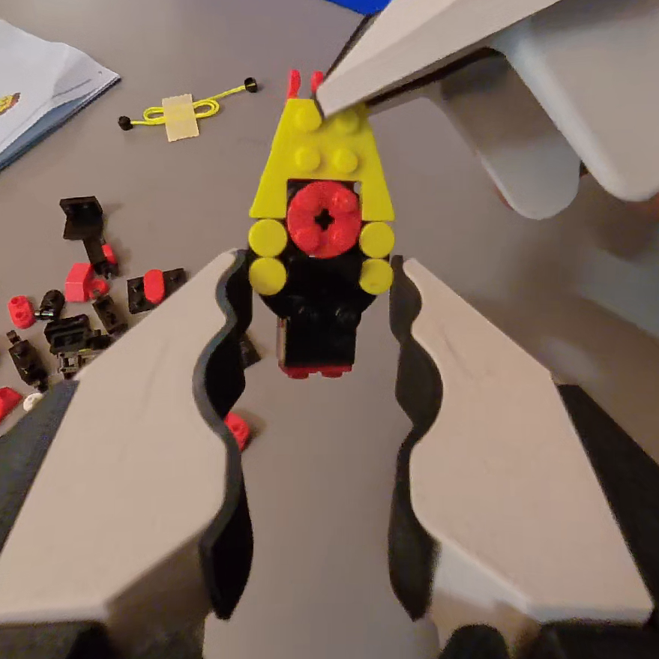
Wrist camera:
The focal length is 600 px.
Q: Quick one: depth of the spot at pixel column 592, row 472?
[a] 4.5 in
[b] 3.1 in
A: [b] 3.1 in
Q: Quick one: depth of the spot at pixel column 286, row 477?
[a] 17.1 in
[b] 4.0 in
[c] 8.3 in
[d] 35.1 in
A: [c] 8.3 in
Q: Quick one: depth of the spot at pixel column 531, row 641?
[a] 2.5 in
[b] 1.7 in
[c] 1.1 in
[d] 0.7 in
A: [a] 2.5 in
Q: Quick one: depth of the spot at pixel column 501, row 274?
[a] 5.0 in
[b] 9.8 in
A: [b] 9.8 in
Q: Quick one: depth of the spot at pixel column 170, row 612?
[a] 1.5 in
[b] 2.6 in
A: [b] 2.6 in
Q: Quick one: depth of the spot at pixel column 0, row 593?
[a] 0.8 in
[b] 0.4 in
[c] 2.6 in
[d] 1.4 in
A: [c] 2.6 in
